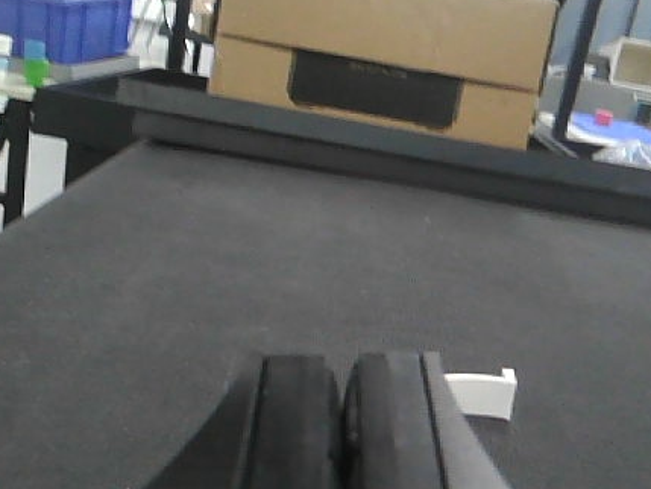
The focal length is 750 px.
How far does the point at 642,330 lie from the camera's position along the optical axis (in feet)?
2.254

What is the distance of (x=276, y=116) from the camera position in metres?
1.041

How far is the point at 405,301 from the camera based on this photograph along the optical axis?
2.156 feet

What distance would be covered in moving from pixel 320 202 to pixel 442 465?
0.825 meters

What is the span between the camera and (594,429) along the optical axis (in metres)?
0.504

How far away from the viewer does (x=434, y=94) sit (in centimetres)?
105.7

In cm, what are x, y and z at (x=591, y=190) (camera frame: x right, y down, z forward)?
(37.4, -7.6, 106.1)

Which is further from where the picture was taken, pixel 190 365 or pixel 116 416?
pixel 190 365

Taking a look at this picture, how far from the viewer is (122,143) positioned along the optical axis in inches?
58.79

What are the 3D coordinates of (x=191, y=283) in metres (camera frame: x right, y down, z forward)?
(-0.109, 0.031, 0.618)

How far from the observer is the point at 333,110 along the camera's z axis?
1.065m

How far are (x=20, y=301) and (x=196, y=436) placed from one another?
1.597ft

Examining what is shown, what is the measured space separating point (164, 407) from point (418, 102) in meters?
0.721

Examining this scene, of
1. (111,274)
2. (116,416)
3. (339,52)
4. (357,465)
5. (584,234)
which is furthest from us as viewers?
(339,52)

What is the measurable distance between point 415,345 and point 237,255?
20.0 cm

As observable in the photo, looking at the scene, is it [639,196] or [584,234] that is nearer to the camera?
[584,234]

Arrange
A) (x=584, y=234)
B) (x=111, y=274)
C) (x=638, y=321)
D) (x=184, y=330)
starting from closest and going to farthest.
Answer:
(x=184, y=330)
(x=111, y=274)
(x=638, y=321)
(x=584, y=234)

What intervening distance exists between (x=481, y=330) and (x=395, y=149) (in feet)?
1.550

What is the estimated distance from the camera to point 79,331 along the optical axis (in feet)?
1.673

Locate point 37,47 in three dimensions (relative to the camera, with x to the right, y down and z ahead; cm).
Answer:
(-58.0, -39.6, 150.1)

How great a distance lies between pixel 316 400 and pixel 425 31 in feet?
3.258

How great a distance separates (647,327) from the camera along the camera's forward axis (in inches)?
27.48

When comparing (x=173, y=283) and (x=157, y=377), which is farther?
(x=173, y=283)
